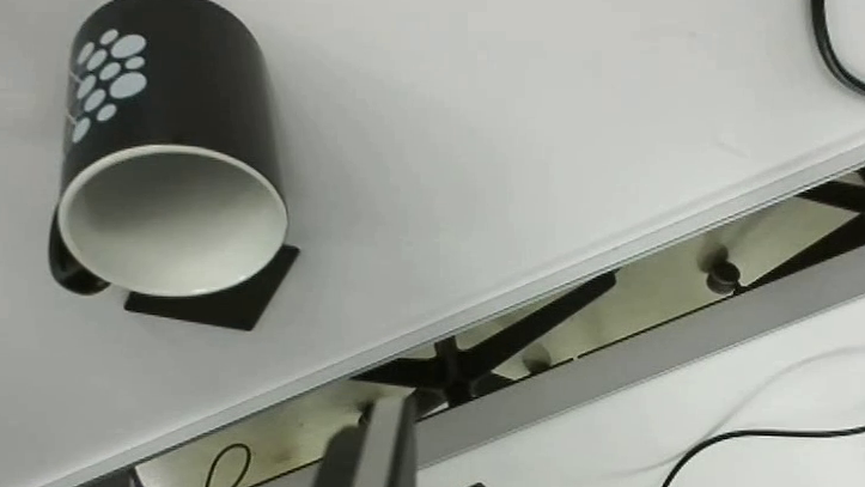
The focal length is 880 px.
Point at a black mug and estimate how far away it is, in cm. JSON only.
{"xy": [170, 224], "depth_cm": 35.7}
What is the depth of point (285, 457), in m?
0.743
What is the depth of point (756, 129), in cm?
49.8
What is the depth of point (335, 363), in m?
0.582
